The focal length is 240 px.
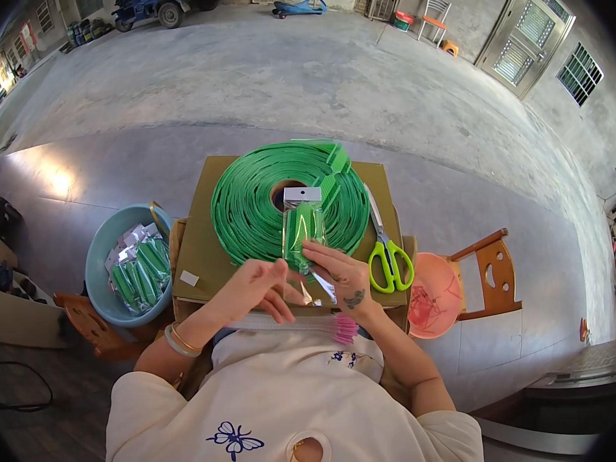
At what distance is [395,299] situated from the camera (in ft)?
1.351

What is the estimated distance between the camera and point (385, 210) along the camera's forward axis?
0.502m

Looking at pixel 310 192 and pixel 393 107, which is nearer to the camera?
pixel 310 192

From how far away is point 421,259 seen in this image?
0.680m

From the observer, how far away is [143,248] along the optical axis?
21.51 inches

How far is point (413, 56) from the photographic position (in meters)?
1.931

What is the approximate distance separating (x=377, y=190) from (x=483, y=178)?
52.08 inches

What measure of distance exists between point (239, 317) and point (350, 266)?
0.155m

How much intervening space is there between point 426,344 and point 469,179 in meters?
1.033

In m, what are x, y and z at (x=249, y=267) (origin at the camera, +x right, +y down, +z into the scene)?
(-0.074, 0.046, 0.289)

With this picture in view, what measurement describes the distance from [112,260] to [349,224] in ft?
2.209

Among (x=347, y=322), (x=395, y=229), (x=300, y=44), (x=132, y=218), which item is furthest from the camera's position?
(x=300, y=44)

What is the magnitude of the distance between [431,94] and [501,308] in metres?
1.925

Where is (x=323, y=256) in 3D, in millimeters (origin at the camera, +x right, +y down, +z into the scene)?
(20, 34, 313)

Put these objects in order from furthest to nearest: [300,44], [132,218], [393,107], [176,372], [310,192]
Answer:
1. [300,44]
2. [393,107]
3. [132,218]
4. [310,192]
5. [176,372]

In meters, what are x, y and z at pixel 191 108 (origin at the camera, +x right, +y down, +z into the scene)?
(-0.743, -0.789, 1.236)

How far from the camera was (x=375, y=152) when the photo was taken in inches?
48.42

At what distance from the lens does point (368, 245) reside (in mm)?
458

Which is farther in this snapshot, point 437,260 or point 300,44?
point 300,44

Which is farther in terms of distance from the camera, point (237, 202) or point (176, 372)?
point (237, 202)

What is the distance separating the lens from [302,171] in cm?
46.5

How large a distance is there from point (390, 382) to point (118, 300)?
0.753m

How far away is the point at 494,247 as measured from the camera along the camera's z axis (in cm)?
54.1
